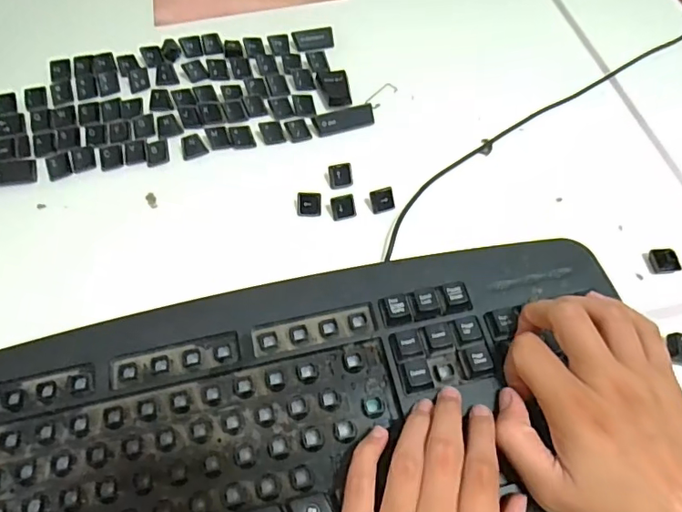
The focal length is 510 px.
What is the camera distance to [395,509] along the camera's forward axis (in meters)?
0.24

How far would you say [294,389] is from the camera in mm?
304

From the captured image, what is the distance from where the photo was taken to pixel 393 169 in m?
0.41

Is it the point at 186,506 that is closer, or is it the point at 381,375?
the point at 186,506

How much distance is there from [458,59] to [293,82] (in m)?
0.15

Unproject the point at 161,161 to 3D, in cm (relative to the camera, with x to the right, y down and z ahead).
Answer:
(-14.3, -7.5, 40.6)

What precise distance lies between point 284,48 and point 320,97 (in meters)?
0.07

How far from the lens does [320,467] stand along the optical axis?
28.5 cm

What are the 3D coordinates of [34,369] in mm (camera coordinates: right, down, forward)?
(-184, 68, 307)

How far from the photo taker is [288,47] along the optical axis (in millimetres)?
465

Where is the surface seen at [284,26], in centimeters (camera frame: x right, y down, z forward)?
(-5.2, -21.1, 47.1)

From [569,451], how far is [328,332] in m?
0.15

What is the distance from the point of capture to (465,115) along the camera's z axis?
1.429 feet

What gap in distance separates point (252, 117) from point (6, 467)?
0.29 meters

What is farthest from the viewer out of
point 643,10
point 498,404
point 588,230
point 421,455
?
point 643,10

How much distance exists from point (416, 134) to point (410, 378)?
0.22m

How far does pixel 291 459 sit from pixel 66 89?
14.28 inches

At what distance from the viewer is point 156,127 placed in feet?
1.37

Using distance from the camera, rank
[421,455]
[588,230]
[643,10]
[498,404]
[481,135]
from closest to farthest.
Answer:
[421,455] → [498,404] → [588,230] → [481,135] → [643,10]

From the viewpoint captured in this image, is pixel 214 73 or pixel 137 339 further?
pixel 214 73

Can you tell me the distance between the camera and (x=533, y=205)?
1.264ft

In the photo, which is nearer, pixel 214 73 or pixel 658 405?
pixel 658 405

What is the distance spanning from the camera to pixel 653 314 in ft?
1.12
